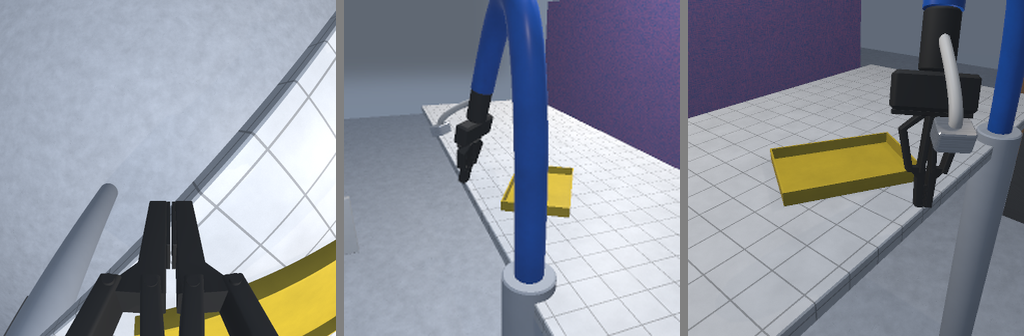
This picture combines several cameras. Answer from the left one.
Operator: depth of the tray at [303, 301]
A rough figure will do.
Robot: I'd say 19 cm.
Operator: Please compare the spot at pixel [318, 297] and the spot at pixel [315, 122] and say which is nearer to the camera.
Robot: The spot at pixel [315, 122] is nearer the lens.
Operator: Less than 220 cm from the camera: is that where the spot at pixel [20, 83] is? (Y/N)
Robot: Y
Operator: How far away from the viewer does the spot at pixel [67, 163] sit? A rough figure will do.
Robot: Around 101 cm.
